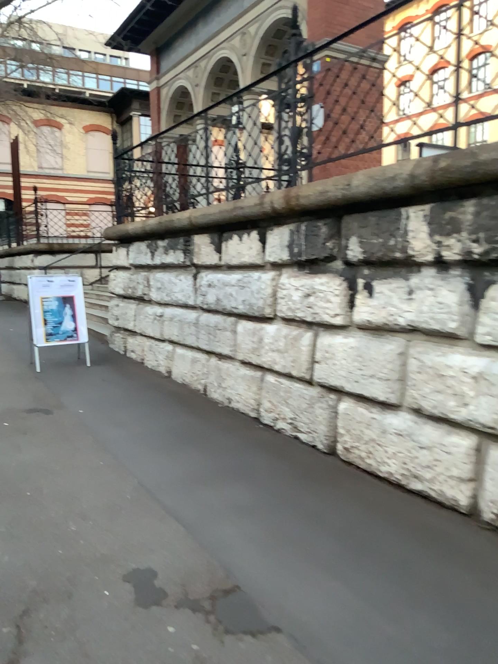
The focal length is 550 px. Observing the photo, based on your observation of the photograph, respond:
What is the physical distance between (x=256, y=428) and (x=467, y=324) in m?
2.17

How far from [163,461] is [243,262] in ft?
6.43

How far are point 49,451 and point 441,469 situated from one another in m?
2.69

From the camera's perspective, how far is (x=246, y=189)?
491 cm

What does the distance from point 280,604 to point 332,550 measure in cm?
49

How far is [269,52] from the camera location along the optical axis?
468 cm

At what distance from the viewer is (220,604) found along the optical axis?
232 cm

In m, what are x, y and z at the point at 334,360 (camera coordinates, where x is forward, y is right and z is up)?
(3.88, 0.61, -0.25)

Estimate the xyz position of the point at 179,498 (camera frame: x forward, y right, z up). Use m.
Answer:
(3.30, -0.41, -1.04)

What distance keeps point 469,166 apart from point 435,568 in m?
1.98

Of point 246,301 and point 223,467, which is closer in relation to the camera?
point 223,467

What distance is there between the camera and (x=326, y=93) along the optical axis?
13.5 ft

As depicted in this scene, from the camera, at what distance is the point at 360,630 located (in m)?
2.14

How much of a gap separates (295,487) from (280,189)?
2334 millimetres

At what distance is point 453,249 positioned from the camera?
3.05 meters

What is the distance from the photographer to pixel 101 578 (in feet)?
8.18

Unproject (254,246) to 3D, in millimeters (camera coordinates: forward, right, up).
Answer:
(4836, 55, 688)

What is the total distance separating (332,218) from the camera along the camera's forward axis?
13.0 feet

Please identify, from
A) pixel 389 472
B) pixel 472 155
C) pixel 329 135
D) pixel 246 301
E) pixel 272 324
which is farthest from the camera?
pixel 246 301

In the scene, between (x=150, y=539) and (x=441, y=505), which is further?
(x=441, y=505)

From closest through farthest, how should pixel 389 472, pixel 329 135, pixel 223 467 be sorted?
1. pixel 389 472
2. pixel 223 467
3. pixel 329 135

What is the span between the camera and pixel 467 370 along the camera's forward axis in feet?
9.73
